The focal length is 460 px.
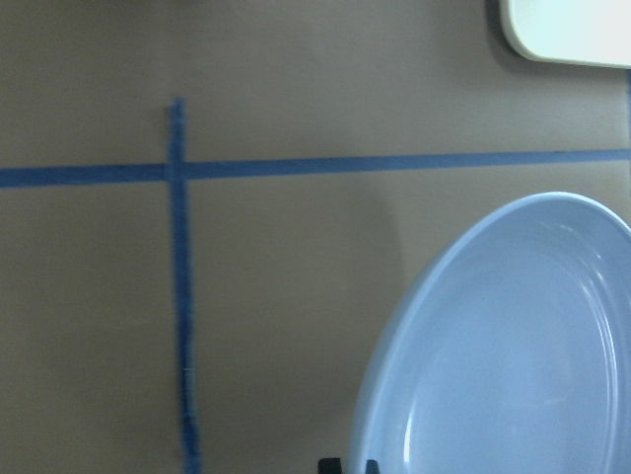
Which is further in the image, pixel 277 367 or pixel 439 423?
pixel 277 367

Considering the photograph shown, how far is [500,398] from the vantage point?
0.706 feet

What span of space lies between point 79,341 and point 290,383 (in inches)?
4.73

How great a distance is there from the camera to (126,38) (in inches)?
9.51

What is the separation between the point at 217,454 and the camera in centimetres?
26.2

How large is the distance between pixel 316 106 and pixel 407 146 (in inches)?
2.78

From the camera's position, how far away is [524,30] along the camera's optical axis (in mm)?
352

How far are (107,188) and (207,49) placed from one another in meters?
0.095

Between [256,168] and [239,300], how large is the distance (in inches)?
3.07

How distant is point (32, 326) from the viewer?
0.738 feet

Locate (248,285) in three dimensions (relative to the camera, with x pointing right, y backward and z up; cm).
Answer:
(-3.9, -26.9, -2.7)

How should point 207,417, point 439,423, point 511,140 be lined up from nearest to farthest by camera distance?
point 439,423
point 207,417
point 511,140

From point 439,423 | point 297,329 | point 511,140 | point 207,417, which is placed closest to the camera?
point 439,423

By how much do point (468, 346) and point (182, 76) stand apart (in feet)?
0.672

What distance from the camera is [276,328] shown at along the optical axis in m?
0.276

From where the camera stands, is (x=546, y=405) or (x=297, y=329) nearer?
(x=546, y=405)

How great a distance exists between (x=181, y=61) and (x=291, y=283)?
14.1cm

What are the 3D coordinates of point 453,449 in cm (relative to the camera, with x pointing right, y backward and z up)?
(6.2, -20.6, -9.4)

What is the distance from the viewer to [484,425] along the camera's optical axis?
21.1 cm

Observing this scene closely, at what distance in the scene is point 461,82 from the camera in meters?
0.331

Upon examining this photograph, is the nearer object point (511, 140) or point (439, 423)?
point (439, 423)

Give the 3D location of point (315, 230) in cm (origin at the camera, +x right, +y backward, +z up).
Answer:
(-0.1, -28.6, 0.6)

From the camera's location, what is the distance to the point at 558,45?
36.7 centimetres
